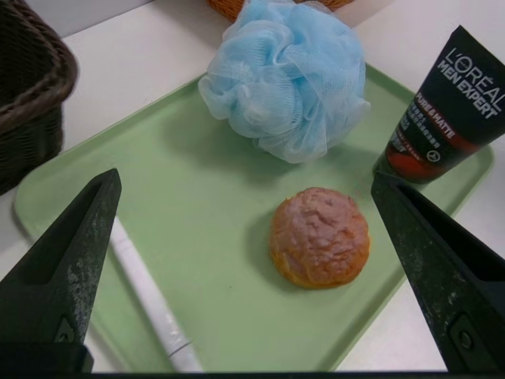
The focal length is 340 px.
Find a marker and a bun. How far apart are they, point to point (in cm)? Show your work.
Marker: pixel (153, 295), depth ≈ 23.7 cm
Bun: pixel (320, 238), depth ≈ 22.0 cm
Gap in the image plane ≈ 11.9 cm
Depth gap = 23.7 − 22.0 = 1.7 cm
Distance = √(gap in the image plane² + depth gap²) = √(11.9² + 1.7²) = 12.0 cm
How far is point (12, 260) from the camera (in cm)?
26.0
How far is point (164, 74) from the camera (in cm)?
38.1
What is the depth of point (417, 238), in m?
0.095
